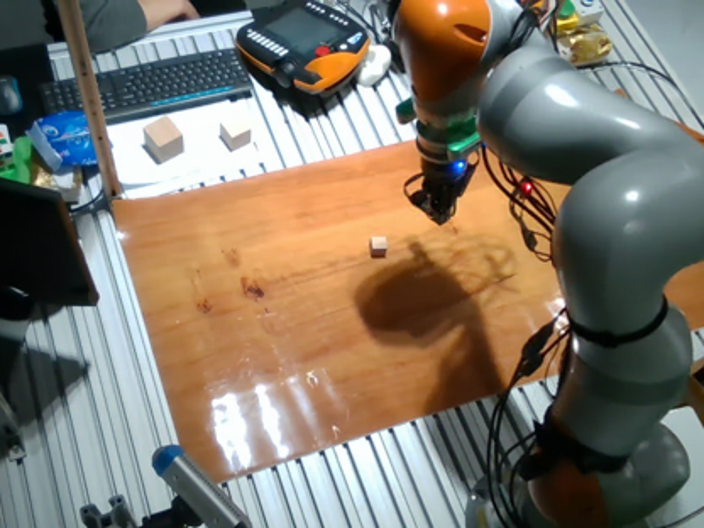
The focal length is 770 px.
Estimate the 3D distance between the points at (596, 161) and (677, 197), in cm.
13.7
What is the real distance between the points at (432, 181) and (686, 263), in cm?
52.0
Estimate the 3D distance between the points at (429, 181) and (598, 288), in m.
0.505
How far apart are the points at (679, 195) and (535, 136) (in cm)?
18.3
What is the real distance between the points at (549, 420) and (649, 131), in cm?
36.9
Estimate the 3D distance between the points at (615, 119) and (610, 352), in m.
0.258
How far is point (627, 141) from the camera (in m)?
0.840
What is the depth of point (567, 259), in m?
0.793
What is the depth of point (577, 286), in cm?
80.3
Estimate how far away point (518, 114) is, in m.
0.881
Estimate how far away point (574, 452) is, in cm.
93.1
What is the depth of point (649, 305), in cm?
79.7
